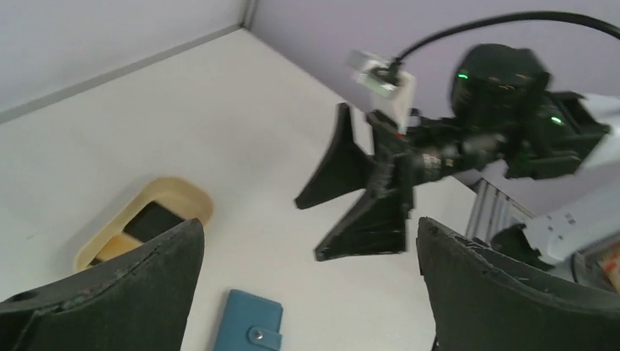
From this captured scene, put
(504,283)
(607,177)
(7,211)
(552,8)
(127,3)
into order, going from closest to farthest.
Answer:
1. (504,283)
2. (7,211)
3. (127,3)
4. (552,8)
5. (607,177)

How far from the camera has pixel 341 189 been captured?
40.7cm

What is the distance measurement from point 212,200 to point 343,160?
237 mm

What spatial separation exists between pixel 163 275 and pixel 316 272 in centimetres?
47.0

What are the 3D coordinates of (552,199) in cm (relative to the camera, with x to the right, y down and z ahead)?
(56.9, 5.7, 83.8)

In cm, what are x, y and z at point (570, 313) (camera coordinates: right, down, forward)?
(4.4, 2.3, 5.9)

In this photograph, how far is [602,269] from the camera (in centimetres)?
77.5

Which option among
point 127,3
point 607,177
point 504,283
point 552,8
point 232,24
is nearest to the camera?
point 504,283

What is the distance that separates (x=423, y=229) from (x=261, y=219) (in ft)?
1.512

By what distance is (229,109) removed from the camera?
72.0cm

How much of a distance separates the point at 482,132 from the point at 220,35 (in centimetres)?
72.3

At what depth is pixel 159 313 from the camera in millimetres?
105

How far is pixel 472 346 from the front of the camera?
0.316 ft

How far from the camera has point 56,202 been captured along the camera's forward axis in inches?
18.93

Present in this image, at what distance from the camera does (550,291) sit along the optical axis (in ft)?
0.241

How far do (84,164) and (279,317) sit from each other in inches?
14.17

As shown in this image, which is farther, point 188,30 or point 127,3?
point 188,30

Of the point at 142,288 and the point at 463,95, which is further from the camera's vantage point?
the point at 463,95

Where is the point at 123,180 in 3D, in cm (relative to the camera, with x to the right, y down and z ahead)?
(-27.7, 0.7, 53.8)

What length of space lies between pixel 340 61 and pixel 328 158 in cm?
57.8

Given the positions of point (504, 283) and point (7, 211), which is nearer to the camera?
point (504, 283)

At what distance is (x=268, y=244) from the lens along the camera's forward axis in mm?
560

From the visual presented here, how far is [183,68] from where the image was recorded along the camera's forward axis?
74.6cm
